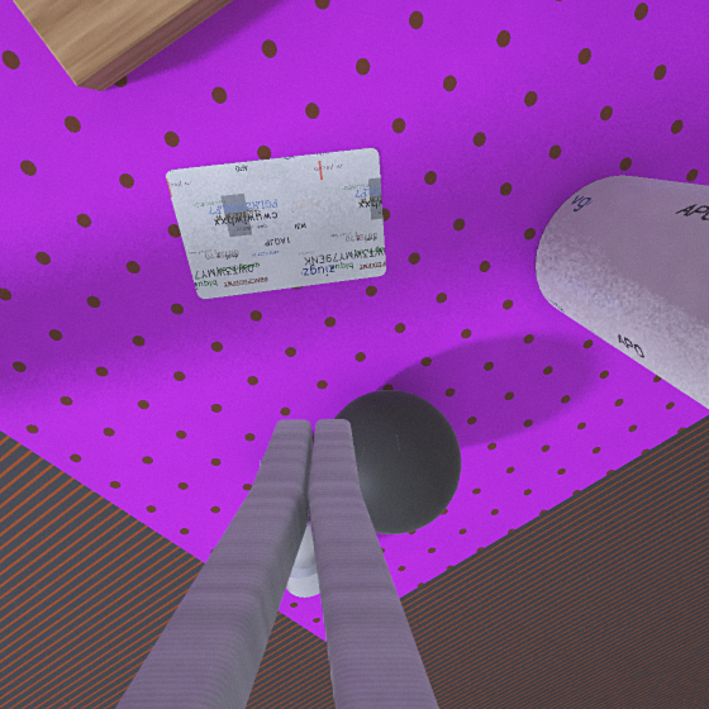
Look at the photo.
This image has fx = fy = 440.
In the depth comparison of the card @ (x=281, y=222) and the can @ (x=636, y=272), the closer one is the can.
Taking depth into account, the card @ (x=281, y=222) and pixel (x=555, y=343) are 154mm apart.
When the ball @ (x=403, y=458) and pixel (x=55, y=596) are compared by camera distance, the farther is pixel (x=55, y=596).
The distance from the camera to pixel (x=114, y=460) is 231mm.
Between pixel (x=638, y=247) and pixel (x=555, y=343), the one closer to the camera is pixel (x=638, y=247).
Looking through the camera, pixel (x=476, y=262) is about 208mm away.
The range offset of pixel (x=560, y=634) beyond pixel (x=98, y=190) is 1382mm.
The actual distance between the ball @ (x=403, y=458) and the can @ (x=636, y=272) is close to 107mm.
